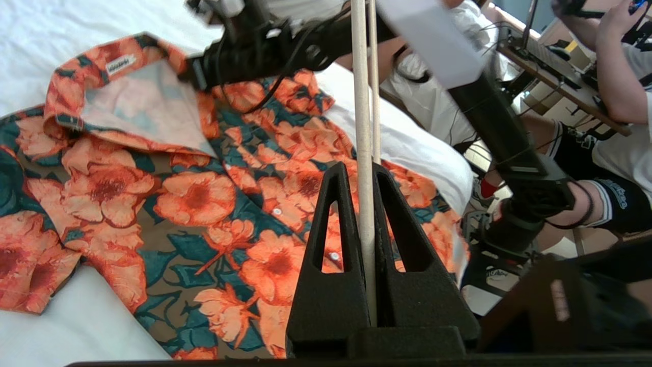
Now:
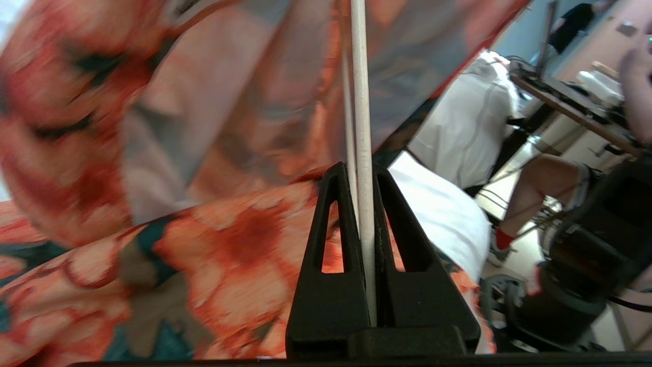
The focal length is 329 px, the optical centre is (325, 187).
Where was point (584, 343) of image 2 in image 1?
[529, 250]
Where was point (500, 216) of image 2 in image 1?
[485, 168]
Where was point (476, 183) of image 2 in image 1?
[465, 140]
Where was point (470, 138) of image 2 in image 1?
hidden
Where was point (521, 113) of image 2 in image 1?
[508, 75]
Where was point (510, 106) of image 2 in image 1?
[499, 69]
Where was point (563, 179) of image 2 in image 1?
[541, 135]
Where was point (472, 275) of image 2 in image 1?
[458, 211]
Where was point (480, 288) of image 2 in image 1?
[464, 220]
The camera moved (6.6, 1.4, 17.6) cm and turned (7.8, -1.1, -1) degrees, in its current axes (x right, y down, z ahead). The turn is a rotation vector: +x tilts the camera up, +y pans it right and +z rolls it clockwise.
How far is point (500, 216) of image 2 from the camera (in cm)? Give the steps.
Match in image 1: (485, 168)
Lens distortion: small
With the camera's turn undone = (485, 168) rotated by (-7.8, 1.1, 1) degrees = (493, 216)
Parallax in x = 493 - 500 = -7 px, too small to triangulate
Estimated depth ≈ 144.8 cm
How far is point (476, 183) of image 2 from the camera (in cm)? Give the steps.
Match in image 1: (465, 140)
Lens distortion: small
With the camera's turn undone = (465, 140) rotated by (-7.8, 1.1, 1) degrees = (472, 187)
Parallax in x = 472 - 476 = -4 px, too small to triangulate
Estimated depth ≈ 127.6 cm
